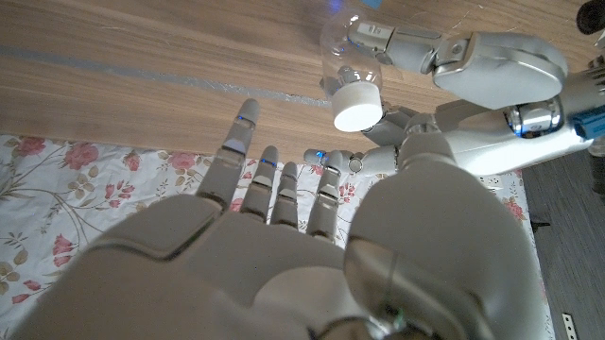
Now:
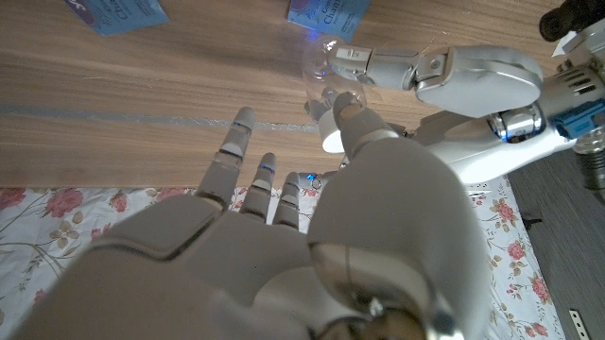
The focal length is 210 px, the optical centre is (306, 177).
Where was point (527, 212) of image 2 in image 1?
[536, 215]
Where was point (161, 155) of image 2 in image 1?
[174, 117]
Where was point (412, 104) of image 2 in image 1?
[431, 87]
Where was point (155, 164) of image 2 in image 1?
[168, 127]
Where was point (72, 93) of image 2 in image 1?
[90, 44]
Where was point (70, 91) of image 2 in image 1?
[88, 40]
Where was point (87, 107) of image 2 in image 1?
[104, 59]
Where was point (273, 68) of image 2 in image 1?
[293, 33]
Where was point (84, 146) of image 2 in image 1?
[101, 101]
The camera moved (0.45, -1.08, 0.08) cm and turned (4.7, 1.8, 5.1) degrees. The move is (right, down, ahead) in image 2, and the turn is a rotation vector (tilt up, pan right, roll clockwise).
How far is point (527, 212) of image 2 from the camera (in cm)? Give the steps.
Same point in image 1: (536, 215)
Lens distortion: small
With the camera's turn undone = (536, 215) rotated by (-4.7, -1.8, -5.1) degrees = (528, 211)
Parallax in x = 528 - 527 = 1 px, too small to triangulate
Depth ~ 152.6 cm
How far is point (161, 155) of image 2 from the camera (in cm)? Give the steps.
Same point in image 1: (174, 117)
Lens distortion: small
With the camera's turn undone = (174, 117) rotated by (-4.7, -1.8, -5.1) degrees = (163, 146)
Parallax in y = 146 - 155 = -9 px, too small to triangulate
Depth ~ 39.9 cm
